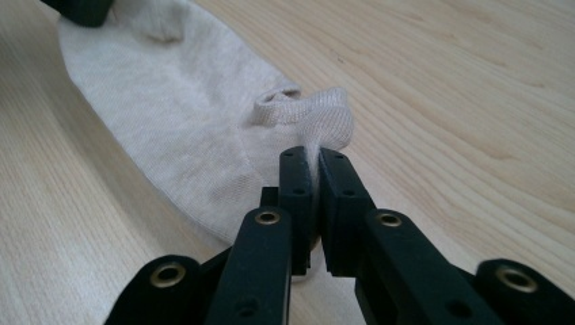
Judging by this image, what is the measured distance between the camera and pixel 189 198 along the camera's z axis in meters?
0.112

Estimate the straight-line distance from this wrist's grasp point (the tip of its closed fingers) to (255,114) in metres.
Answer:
0.037

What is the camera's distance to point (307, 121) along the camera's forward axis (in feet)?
0.373

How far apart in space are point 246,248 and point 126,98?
0.121 m

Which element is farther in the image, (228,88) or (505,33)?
(505,33)

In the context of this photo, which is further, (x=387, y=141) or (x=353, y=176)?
(x=387, y=141)

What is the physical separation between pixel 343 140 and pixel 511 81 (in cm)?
21.3

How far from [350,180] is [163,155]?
8.3 centimetres

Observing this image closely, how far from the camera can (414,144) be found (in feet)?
0.625

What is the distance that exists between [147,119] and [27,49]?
0.153 metres

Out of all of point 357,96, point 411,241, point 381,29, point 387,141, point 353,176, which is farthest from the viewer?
point 381,29

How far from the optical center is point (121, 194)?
0.500 feet

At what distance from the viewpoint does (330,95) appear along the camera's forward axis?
116 mm

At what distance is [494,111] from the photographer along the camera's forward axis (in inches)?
8.51

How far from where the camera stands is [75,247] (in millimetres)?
135

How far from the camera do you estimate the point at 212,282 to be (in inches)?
2.51

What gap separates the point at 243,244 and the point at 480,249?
146mm

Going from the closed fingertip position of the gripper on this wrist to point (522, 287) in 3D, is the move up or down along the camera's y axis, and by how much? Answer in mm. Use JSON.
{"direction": "down", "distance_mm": 16}

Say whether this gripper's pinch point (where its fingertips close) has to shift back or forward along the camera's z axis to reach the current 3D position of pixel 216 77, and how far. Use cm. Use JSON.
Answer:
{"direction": "forward", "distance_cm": 3.7}

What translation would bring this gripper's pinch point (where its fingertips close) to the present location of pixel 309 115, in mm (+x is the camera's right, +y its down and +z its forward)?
(0, -24, 1)

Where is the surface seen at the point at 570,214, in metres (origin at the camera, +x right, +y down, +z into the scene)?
(0.164, 0.031, 0.170)

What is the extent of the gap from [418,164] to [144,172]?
152 millimetres

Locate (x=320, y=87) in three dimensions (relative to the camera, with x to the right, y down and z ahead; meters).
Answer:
(0.024, -0.054, 0.214)

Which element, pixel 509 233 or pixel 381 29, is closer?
pixel 509 233

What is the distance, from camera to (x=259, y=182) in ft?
0.355

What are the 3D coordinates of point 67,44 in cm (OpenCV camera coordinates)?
(-11.0, -5.9, 14.6)

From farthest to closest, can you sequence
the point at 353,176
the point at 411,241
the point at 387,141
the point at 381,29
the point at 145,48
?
the point at 381,29
the point at 387,141
the point at 145,48
the point at 353,176
the point at 411,241
